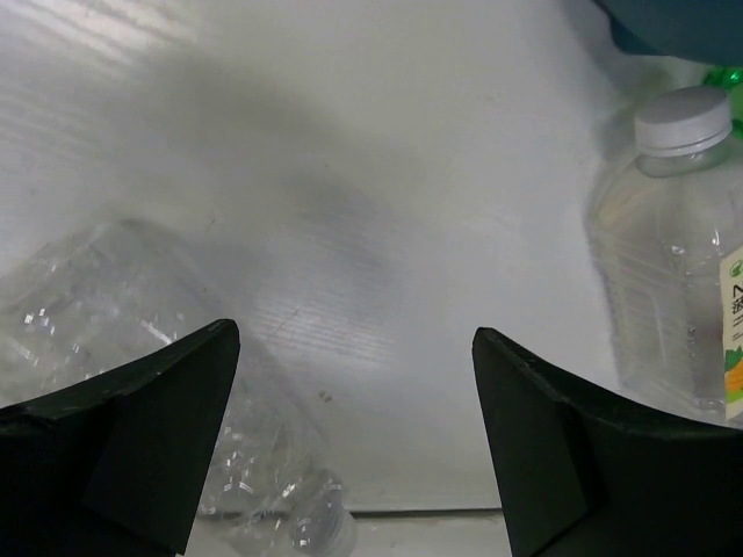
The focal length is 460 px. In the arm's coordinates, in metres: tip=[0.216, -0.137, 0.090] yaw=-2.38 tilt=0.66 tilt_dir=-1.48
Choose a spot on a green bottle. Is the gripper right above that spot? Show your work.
Green bottle: at (723, 76)
Going straight down, the gripper lands at: (288, 261)
Gap right in the image: about 0.274 m
Gap up in the image: about 0.086 m
Image right, in the arm's axes = (cos(yaw), sin(yaw)) = (cos(-2.38), sin(-2.38)) = (-0.724, -0.690)
Image up, in the arm's axes = (-sin(yaw), cos(yaw)) = (0.690, -0.724)
Move = gap right * image right + gap up * image up = 0.274 * (-0.724, -0.690) + 0.086 * (0.690, -0.724) = (-0.139, -0.251) m
Target = tip + move = (0.216, -0.137) + (-0.139, -0.251) = (0.077, -0.388) m
Length of the move = sqrt((-0.139)^2 + (-0.251)^2) = 0.287 m
Lined up (within 0.02 m)? 0.287 >= 0.02, so no
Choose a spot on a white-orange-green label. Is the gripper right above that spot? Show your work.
White-orange-green label: at (731, 266)
Going straight down, the gripper lands at: (288, 261)
Gap right in the image: about 0.205 m
Gap up in the image: about -0.006 m
Image right, in the arm's axes = (cos(yaw), sin(yaw)) = (cos(-2.38), sin(-2.38)) = (-0.724, -0.690)
Image up, in the arm's axes = (-sin(yaw), cos(yaw)) = (0.690, -0.724)
Move = gap right * image right + gap up * image up = 0.205 * (-0.724, -0.690) + (-0.006) * (0.690, -0.724) = (-0.153, -0.137) m
Target = tip + move = (0.216, -0.137) + (-0.153, -0.137) = (0.063, -0.274) m
Length of the move = sqrt((-0.153)^2 + (-0.137)^2) = 0.205 m
Lined up (within 0.02 m)? 0.205 >= 0.02, so no
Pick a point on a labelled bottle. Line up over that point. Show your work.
Labelled bottle: at (666, 221)
Going straight down, the gripper lands at: (288, 261)
Gap right in the image: about 0.185 m
Gap up in the image: about 0.014 m
Image right, in the arm's axes = (cos(yaw), sin(yaw)) = (cos(-2.38), sin(-2.38)) = (-0.724, -0.690)
Image up, in the arm's axes = (-sin(yaw), cos(yaw)) = (0.690, -0.724)
Move = gap right * image right + gap up * image up = 0.185 * (-0.724, -0.690) + 0.014 * (0.690, -0.724) = (-0.124, -0.138) m
Target = tip + move = (0.216, -0.137) + (-0.124, -0.138) = (0.092, -0.275) m
Length of the move = sqrt((-0.124)^2 + (-0.138)^2) = 0.186 m
Lined up before the move (within 0.02 m)? 0.186 >= 0.02, so no
